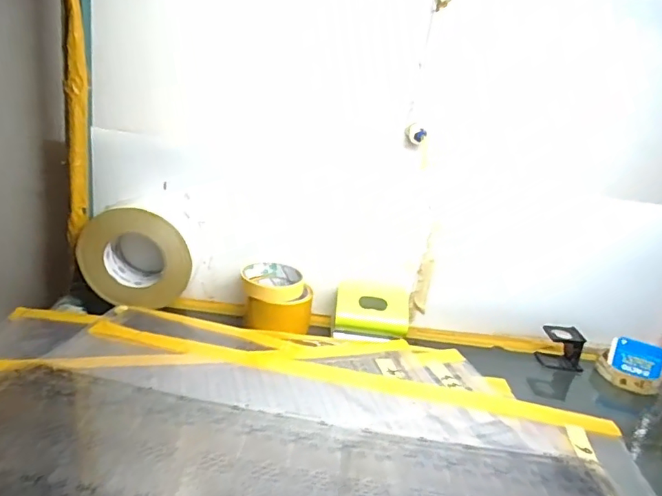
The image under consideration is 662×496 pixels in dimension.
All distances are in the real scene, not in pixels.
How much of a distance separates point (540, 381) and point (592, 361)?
0.078m

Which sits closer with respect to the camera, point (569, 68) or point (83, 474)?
point (83, 474)

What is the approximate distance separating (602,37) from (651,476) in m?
1.032

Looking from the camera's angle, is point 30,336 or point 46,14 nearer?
point 30,336

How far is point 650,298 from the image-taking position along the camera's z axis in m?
0.807

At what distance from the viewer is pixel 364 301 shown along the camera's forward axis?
69.6cm

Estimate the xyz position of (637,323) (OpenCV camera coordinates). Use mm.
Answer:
(511, 127, 844)

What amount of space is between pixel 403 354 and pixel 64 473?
0.392m

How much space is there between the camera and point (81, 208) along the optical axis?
26.61 inches

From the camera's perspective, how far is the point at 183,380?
1.776ft

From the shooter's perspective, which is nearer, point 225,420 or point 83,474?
point 83,474

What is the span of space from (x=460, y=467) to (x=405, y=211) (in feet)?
1.222

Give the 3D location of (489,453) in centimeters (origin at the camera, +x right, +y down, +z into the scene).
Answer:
(15.6, 20.2, 49.9)

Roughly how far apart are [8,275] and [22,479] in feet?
1.557

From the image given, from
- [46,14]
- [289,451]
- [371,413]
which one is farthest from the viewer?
[46,14]

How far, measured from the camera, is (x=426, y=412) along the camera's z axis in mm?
546

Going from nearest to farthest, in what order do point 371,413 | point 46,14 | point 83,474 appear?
point 83,474 < point 371,413 < point 46,14

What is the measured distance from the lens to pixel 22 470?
405mm

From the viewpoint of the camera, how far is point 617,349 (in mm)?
707

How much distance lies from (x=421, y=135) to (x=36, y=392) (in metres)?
0.628

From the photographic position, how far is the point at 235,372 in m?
0.566

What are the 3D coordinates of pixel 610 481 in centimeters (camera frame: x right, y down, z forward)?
(26.8, 22.4, 48.4)

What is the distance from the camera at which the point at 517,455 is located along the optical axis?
0.498m
